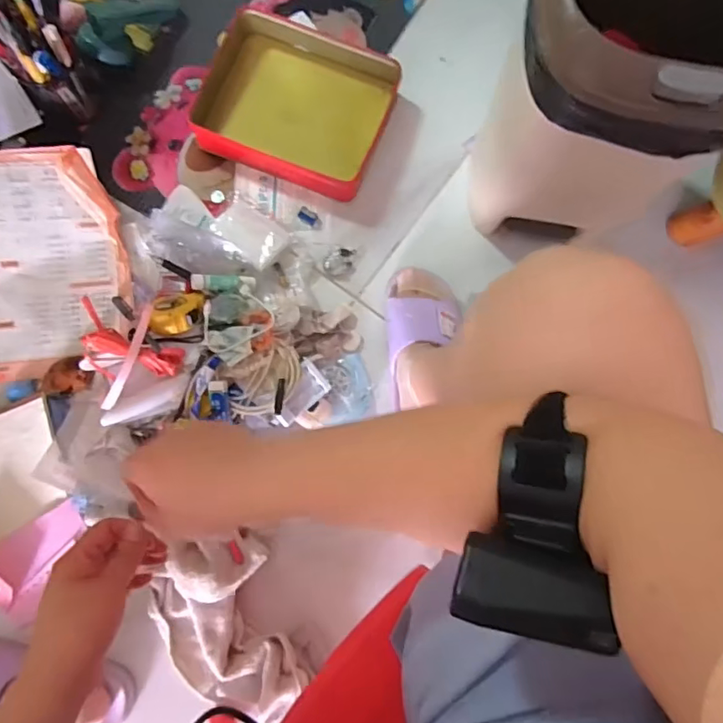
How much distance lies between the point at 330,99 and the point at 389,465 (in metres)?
0.662

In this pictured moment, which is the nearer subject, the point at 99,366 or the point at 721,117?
the point at 721,117

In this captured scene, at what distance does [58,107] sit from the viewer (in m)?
0.751

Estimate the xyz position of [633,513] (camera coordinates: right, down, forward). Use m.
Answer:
(0.099, 0.056, 0.202)

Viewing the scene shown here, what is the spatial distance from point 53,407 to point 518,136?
65.6cm

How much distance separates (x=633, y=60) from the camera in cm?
41.0

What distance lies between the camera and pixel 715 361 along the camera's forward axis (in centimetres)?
84.2

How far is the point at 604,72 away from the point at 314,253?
42.1cm

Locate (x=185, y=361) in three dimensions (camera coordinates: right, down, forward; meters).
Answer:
(-0.220, 0.001, 0.675)

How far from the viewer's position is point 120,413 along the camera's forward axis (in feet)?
2.173

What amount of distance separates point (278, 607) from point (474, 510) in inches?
19.61

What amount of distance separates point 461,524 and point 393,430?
54 mm

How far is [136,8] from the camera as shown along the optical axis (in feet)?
2.466

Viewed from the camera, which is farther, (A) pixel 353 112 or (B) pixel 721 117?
(A) pixel 353 112

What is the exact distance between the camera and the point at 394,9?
0.822 meters

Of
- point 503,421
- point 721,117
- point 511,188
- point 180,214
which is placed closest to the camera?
point 503,421

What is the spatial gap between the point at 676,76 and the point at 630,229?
1.421 ft

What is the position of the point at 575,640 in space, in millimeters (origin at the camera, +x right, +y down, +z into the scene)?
(86, 112, 221)

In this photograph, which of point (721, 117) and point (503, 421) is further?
point (721, 117)

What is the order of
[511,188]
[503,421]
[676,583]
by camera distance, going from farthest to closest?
[511,188], [503,421], [676,583]

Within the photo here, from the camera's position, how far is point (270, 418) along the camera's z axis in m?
0.670

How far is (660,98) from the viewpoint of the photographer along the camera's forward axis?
0.420m

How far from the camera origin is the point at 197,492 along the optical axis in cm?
32.5
